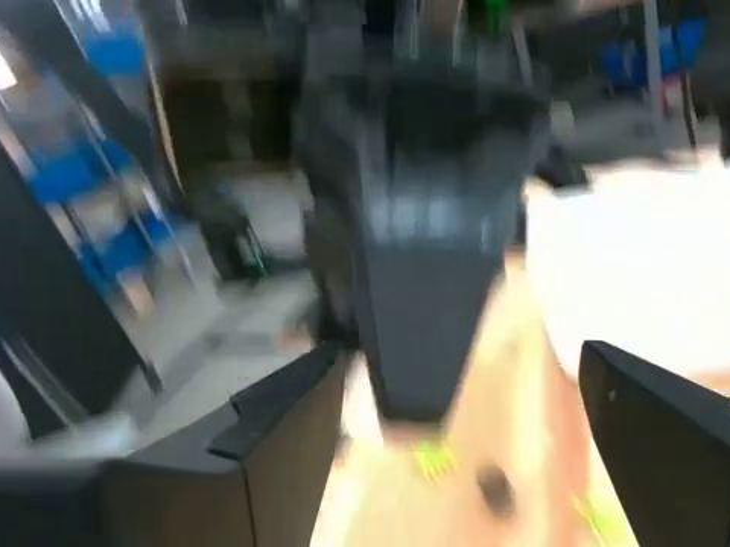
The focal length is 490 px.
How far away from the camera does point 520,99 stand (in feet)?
0.367

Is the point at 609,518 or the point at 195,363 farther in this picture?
the point at 195,363

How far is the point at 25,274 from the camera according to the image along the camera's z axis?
6.319 feet

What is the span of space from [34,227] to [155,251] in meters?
1.435

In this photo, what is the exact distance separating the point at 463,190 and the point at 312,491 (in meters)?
0.069

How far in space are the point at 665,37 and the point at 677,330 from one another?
2226mm

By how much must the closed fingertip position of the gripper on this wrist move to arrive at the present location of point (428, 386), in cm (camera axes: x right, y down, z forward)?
(-0.9, 0.2, -1.8)

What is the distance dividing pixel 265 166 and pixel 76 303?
2.292m

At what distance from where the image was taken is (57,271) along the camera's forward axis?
6.812ft

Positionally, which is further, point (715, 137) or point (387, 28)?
point (715, 137)

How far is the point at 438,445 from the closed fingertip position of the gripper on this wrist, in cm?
23.4

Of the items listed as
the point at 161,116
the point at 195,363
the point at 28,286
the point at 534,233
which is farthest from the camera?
the point at 195,363

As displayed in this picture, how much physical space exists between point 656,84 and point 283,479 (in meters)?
2.474

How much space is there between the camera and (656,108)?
80.44 inches

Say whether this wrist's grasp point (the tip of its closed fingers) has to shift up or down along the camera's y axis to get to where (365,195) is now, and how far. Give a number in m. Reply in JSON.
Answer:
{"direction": "up", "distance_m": 0.035}

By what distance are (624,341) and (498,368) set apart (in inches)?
3.74

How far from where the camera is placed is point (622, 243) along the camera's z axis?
1.276 feet

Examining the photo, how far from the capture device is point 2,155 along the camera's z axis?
199.0 centimetres

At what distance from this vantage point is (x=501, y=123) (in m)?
0.115

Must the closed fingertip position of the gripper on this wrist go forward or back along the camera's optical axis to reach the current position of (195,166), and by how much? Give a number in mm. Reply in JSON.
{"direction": "forward", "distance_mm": 45}

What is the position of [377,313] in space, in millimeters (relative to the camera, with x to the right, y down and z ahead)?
(3, 8, 95)

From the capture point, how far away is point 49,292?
201.1 cm

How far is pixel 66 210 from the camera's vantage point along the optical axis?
312.2 centimetres

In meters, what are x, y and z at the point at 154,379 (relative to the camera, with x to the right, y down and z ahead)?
(-0.972, 0.492, 2.382)

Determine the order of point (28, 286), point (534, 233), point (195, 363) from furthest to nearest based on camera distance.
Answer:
point (195, 363)
point (28, 286)
point (534, 233)

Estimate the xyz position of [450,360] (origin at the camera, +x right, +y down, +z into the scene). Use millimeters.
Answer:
(16, 17, 92)

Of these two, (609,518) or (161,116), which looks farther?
(609,518)
